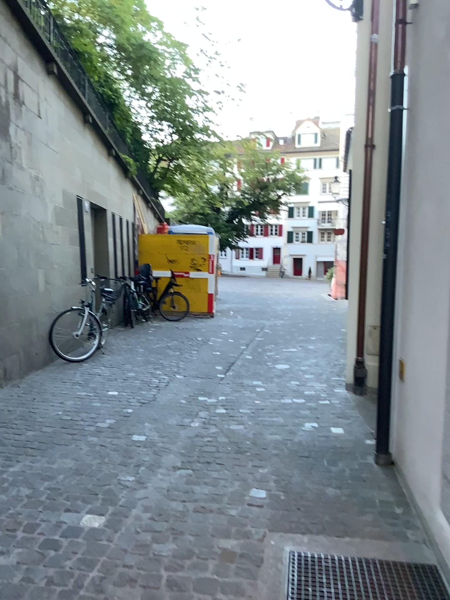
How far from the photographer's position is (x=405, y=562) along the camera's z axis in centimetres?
223

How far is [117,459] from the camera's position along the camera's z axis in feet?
10.8

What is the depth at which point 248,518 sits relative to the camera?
2586 mm

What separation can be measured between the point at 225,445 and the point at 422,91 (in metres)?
2.62

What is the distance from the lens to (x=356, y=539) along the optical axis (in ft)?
7.86

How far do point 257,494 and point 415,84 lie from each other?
99.0 inches

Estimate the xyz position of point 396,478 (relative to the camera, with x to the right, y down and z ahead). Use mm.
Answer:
(1051, 1129, 3053)

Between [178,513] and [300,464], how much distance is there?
1.00 m

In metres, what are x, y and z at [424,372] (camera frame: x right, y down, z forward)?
(1.03, 0.41, 2.56)

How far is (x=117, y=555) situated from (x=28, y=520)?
0.57m

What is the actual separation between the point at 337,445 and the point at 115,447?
1.60 metres

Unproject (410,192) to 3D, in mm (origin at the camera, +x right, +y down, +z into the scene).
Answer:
(1110, -604, 2980)

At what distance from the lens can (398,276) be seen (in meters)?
3.11

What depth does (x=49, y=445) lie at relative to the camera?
349 centimetres

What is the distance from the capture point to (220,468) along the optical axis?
3.21m

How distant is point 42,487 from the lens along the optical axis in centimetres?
285

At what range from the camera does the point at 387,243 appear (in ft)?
10.6
